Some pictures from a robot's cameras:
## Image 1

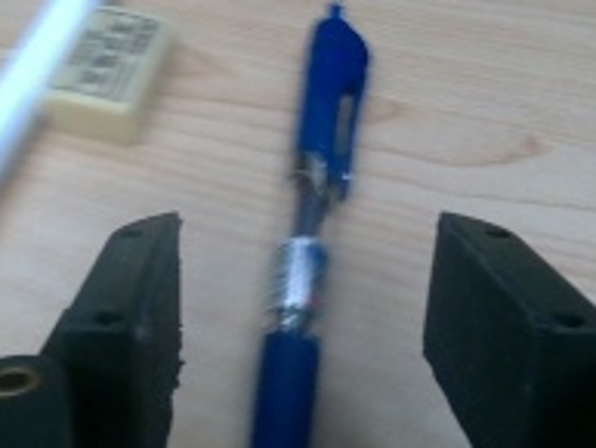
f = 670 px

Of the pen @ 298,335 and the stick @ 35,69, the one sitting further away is the stick.
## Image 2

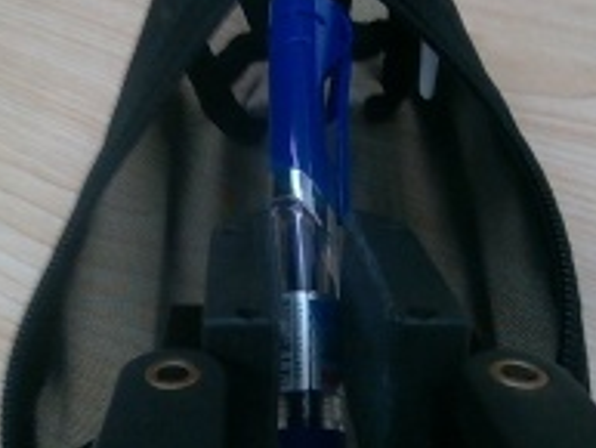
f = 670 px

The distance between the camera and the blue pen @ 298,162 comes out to twelve centimetres.
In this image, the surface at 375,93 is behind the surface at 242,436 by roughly thirteen centimetres.
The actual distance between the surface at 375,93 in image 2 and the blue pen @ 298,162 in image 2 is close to ten centimetres.
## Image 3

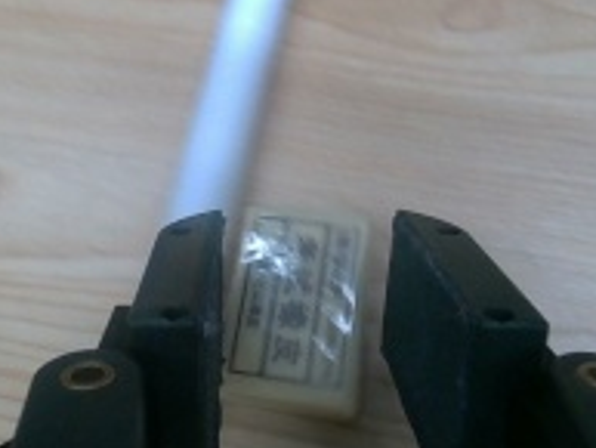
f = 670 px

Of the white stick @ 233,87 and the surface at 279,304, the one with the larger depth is the white stick @ 233,87.
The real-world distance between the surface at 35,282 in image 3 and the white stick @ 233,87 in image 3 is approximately five centimetres.
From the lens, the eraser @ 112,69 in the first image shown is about fifteen centimetres away.
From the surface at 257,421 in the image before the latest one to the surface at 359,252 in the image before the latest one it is three centimetres.
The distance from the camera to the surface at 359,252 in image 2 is ten centimetres.
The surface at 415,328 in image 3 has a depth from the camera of nine centimetres.
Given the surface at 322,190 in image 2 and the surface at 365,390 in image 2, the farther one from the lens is the surface at 322,190 in image 2.
